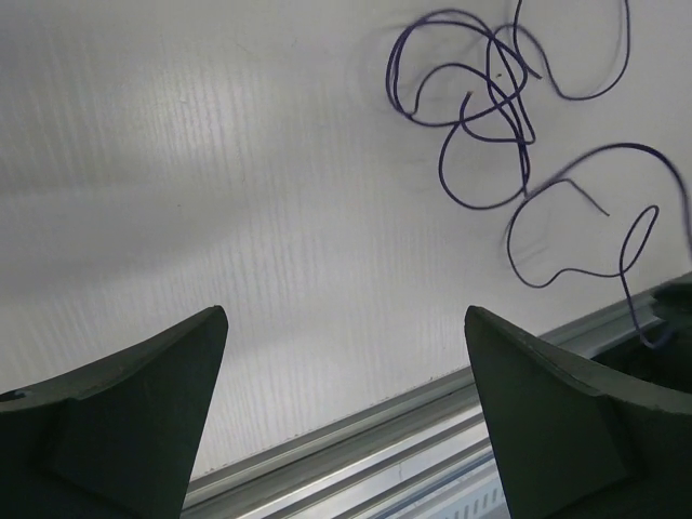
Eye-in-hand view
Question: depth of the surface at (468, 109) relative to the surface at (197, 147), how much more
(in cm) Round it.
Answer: 6 centimetres

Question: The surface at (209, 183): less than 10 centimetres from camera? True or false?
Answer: false

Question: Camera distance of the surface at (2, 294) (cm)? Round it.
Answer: 17 centimetres

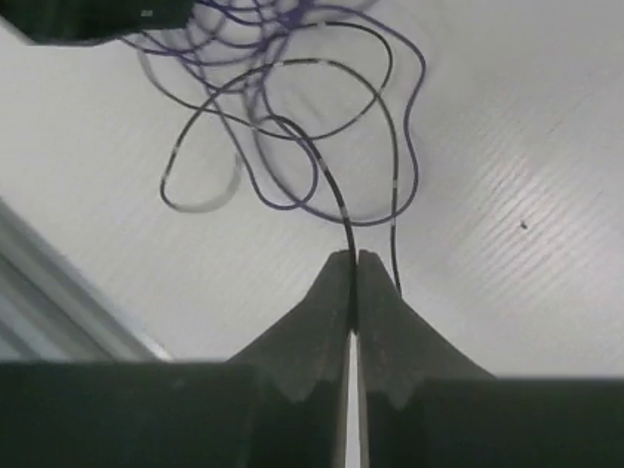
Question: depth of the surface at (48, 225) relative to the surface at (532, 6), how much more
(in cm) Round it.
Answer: 6 centimetres

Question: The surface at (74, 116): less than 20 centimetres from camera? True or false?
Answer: false

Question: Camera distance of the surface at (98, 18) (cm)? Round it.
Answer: 19 centimetres

